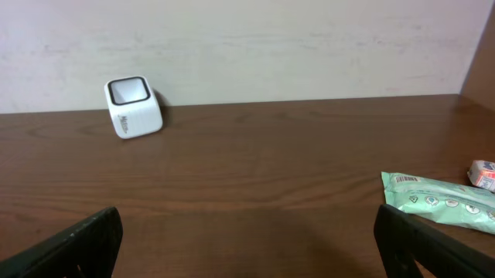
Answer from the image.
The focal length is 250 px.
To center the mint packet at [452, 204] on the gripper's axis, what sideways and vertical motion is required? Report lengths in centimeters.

right 23.8 cm, down 11.7 cm

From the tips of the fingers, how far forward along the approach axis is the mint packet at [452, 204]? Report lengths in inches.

about 6.2 in

